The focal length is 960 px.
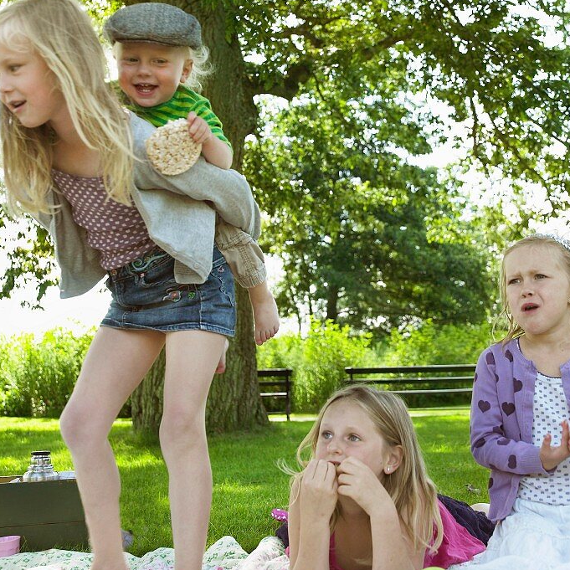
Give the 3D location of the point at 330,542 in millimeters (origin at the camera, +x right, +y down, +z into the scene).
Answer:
(148, 839, 3141)

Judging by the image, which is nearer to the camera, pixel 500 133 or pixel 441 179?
pixel 500 133

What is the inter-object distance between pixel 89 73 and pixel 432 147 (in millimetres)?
10665

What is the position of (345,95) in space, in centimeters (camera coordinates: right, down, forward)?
(73, -231, 1154)

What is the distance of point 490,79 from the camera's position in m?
10.2

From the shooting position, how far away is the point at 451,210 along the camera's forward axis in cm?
1453

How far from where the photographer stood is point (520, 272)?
3420 mm

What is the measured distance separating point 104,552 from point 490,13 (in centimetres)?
831

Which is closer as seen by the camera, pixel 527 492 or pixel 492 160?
pixel 527 492

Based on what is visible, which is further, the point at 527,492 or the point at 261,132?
the point at 261,132

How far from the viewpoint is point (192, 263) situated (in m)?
2.95

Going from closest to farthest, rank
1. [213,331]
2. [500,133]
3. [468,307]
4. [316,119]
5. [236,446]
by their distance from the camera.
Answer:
[213,331]
[236,446]
[500,133]
[316,119]
[468,307]

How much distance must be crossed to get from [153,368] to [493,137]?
514cm

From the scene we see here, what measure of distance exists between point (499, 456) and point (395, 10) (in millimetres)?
9035

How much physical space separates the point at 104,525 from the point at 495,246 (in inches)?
516

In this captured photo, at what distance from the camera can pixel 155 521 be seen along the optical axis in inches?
194

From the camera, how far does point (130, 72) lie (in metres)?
3.23

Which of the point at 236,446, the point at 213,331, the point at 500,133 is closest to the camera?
the point at 213,331

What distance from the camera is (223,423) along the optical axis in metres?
9.84

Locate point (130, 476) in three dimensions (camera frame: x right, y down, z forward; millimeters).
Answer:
(-1084, 1350, 6843)

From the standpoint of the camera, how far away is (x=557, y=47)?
34.4 feet

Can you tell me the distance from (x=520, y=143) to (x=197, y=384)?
355 inches

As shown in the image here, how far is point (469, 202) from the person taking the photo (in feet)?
45.7
